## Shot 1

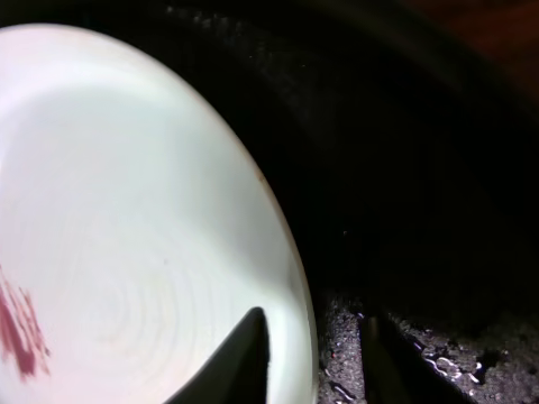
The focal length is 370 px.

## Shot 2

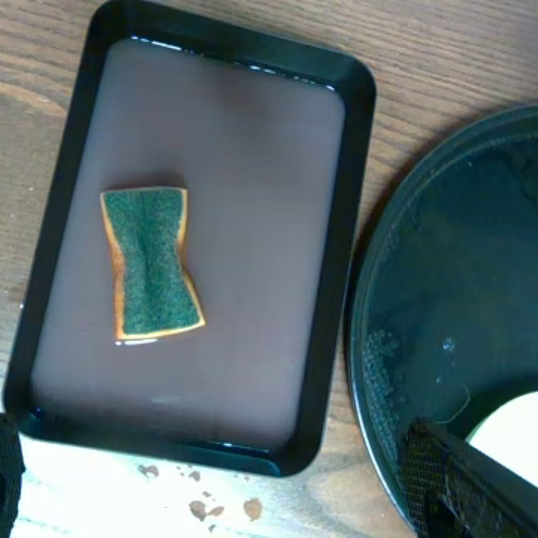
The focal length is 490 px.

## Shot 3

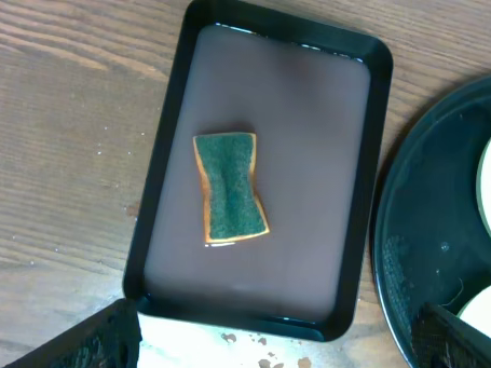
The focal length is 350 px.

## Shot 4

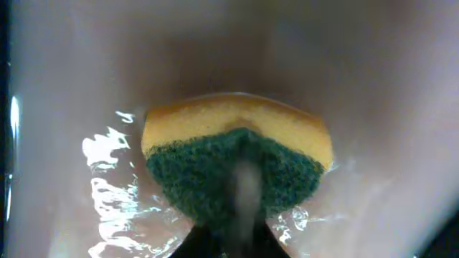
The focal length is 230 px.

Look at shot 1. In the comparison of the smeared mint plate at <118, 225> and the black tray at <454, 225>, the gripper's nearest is the black tray.
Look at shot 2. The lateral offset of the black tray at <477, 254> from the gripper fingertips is 8 in right.
